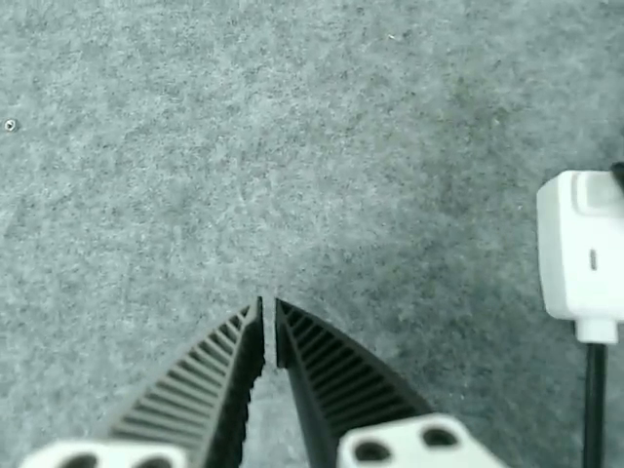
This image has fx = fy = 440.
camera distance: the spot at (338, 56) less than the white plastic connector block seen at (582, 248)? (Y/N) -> N
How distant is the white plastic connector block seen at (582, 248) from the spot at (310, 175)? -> 9.9 centimetres
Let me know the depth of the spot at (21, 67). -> 20.7 centimetres
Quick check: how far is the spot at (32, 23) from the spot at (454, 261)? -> 22.6 centimetres
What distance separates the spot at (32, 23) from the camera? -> 21.3 centimetres
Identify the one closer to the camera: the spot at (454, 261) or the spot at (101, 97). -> the spot at (454, 261)
